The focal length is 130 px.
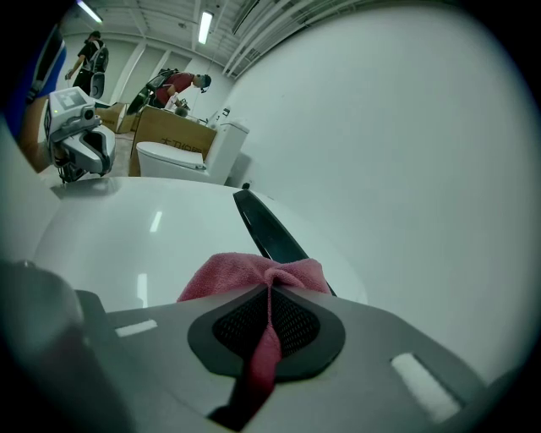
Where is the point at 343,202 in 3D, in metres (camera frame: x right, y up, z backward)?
(0.220, 0.048, -0.345)

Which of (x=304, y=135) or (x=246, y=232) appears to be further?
(x=304, y=135)

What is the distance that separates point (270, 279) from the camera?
105 mm

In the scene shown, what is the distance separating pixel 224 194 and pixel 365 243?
1.212 feet

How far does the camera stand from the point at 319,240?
0.270 meters

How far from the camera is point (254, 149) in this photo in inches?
29.84

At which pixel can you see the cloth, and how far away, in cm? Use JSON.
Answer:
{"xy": [253, 275], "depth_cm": 11.1}

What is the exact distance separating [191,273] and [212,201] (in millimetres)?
151

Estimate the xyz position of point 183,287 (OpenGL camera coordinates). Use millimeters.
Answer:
(-76, -60, -92)

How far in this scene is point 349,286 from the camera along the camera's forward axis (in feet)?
0.565

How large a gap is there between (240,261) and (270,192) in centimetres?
49.2

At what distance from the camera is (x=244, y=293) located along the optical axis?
0.086 metres

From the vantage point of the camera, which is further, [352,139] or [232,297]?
[352,139]

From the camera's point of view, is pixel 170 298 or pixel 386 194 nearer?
pixel 170 298

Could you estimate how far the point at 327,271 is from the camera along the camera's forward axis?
0.570ft

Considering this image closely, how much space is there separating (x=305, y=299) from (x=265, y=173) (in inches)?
24.55

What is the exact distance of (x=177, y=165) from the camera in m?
0.556

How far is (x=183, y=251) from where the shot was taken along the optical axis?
0.120 m
